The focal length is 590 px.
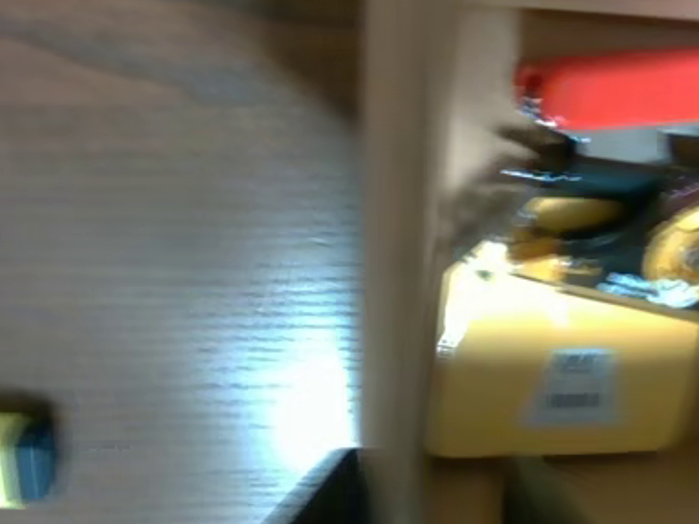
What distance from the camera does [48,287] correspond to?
0.540ft

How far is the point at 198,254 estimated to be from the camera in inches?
6.39

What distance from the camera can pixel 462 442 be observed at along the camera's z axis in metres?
0.17

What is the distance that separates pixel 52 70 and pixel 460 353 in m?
0.12

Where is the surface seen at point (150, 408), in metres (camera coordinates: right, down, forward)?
(-0.056, 0.042, 0.178)

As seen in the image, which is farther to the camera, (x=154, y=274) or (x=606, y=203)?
(x=154, y=274)

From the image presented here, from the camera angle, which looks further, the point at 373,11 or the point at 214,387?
the point at 214,387

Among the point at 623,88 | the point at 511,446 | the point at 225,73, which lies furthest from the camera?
the point at 511,446

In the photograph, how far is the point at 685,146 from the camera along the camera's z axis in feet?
0.44

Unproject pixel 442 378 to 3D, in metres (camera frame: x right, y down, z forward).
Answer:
(0.026, 0.032, 0.161)

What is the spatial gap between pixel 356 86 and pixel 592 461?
0.13 metres

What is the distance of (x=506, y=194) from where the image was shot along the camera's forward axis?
0.482ft

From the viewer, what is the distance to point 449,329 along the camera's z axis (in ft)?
0.51

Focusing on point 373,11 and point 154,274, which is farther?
point 154,274

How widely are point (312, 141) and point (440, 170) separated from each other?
33 millimetres

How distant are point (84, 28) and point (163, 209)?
0.145ft

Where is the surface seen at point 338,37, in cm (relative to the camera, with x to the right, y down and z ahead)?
(-0.2, -5.4, 14.4)

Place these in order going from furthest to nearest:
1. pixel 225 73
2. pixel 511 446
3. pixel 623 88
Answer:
pixel 511 446
pixel 225 73
pixel 623 88

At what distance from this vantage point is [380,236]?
160mm

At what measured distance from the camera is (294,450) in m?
0.18

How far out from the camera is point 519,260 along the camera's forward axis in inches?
5.76

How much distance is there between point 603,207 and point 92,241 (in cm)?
13.0

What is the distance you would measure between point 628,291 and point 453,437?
0.06 meters
